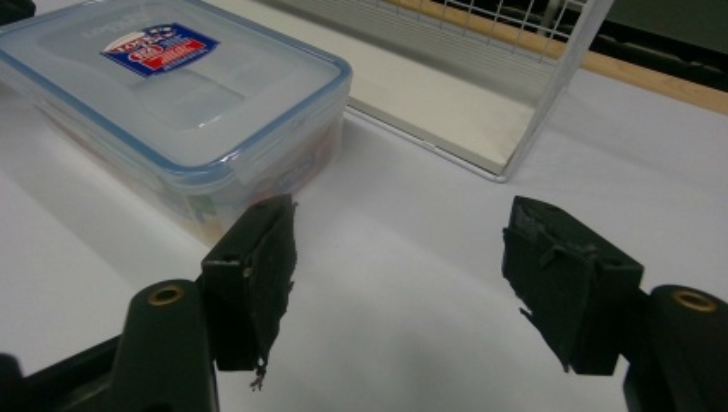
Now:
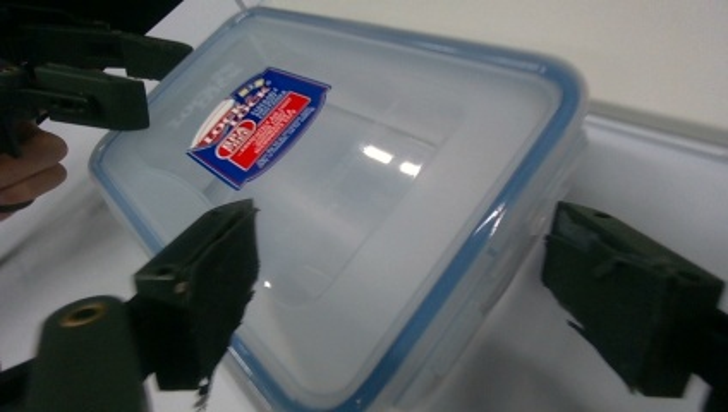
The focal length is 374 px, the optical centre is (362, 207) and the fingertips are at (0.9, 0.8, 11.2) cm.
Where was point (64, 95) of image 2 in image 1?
out of view
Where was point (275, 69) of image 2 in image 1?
[180, 25]
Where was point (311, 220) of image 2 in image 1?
[198, 98]
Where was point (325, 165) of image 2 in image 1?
[211, 77]
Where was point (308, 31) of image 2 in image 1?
[207, 13]
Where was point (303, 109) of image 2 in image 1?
[199, 48]
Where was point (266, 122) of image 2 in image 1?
[172, 49]
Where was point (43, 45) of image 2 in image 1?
out of view
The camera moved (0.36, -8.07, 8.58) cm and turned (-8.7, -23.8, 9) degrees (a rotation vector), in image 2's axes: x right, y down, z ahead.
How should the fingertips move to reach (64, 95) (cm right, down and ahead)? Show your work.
Same point in image 1: out of view, so can't triangulate
Depth by eye ≈ 15.3 cm
Right of the camera = (x − centre x) × depth / focal length = (64 − 362) × 15.3 / 374 = -12.2 cm
Down from the camera = (y − centre y) × depth / focal length = (95 − 207) × 15.3 / 374 = -4.6 cm
From the fingertips = (right, down, depth) − fingertips = (-12.2, -4.6, 15.3) − (0.9, 0.8, 11.2) = (-13.1, -5.4, 4.1) cm
Between the fingers? no
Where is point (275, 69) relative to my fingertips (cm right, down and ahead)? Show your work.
Same point in image 1: (180, 25)
Lens distortion: small
With the camera's turn undone = (180, 25) rotated by (8.7, 23.8, -9) degrees = (312, -5)
Disparity in y = -5 − 69 = -74 px
Pixels from centre = -5 − 207 = -212 px
Depth = (focal length × move down − pixels from centre × move ahead) / disparity = (374 × (-8.07) − (-212) × 8.58) / (-74) = (-3018.18 − (-1818.96)) / (-74) = -1199.22 / (-74) = 16.2 cm
Right of the camera = (x − centre x) × depth / focal length = (275 − 362) × 16.2 / 374 = -3.8 cm
Down from the camera = (y − centre y) × depth / focal length = (69 − 207) × 16.2 / 374 = -6.0 cm
From the fingertips = (right, down, depth) − fingertips = (-3.8, -6.0, 16.2) − (0.9, 0.8, 11.2) = (-4.7, -6.8, 5.0) cm
Between the fingers? no
